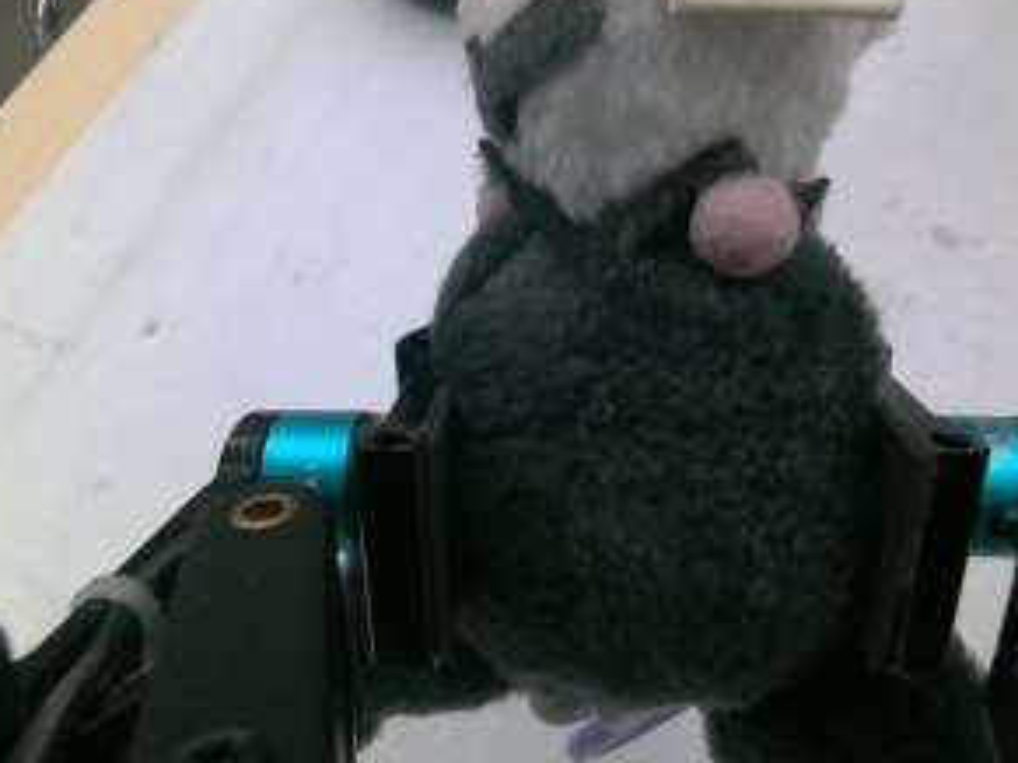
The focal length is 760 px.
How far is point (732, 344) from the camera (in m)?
0.073
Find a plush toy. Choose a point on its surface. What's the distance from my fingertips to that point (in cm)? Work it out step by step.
Where the fingertips would meet: pixel (624, 393), depth ≈ 11.4 cm
Plush toy: pixel (659, 344), depth ≈ 7.3 cm
Forward = object depth − fingertip depth = 7.3 − 11.4 = -4.1 cm
Right of the fingertips ≈ 0.0 cm
Down from the fingertips ≈ -0.7 cm
Distance = √(forward² + right² + down²) = √((-4.1)² + 0.0² + (-0.7)²) = 4.2 cm
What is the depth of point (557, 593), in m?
0.076
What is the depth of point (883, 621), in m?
0.077
